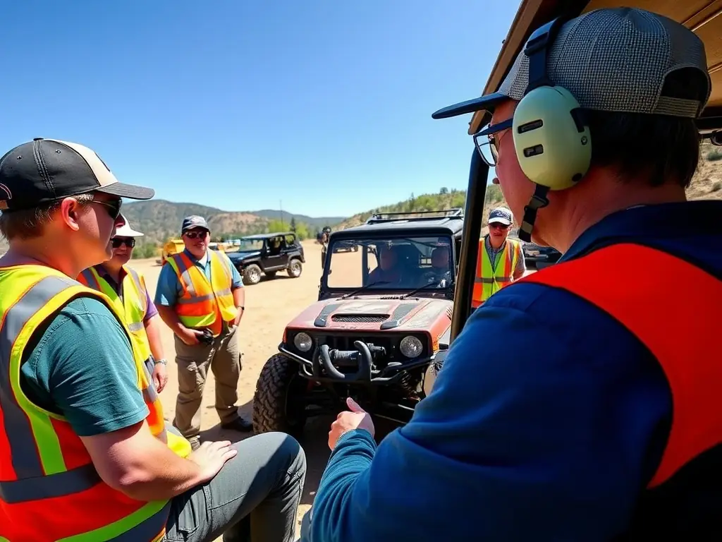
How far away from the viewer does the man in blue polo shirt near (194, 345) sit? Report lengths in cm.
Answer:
407.1 cm
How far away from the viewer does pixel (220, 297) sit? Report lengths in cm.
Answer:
418.4 cm
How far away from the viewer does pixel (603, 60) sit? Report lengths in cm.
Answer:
129.5 cm
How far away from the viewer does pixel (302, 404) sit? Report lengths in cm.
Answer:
393.2 cm
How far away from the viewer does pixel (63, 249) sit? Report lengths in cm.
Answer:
186.3 cm
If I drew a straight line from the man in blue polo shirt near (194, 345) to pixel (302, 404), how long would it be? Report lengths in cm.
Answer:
94.8 cm
